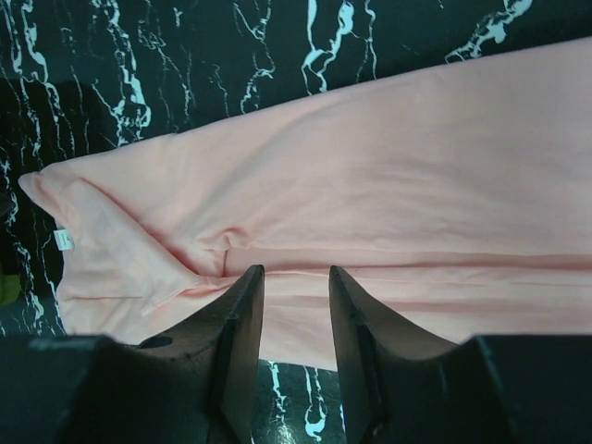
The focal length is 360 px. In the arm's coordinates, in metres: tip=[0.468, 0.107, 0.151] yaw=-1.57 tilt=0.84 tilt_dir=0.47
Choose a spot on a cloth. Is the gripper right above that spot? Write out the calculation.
Cloth: pixel (438, 182)
Where the gripper would land: (380, 227)
Error right in the image ≈ 0.039 m
Error up in the image ≈ 0.033 m
Image right, in the arm's axes = (cos(yaw), sin(yaw)) = (cos(-1.57), sin(-1.57)) = (0.001, -1.000)
Image up, in the arm's axes = (-sin(yaw), cos(yaw)) = (1.000, 0.001)
Move = error right * image right + error up * image up = 0.039 * (0.001, -1.000) + 0.033 * (1.000, 0.001) = (0.033, -0.039) m
New position = tip + move = (0.468, 0.107) + (0.033, -0.039) = (0.501, 0.068) m
Distance to move = sqrt(0.033^2 + (-0.039)^2) = 0.051 m
Lined up (within 0.02 m)? 0.051 >= 0.02, so no
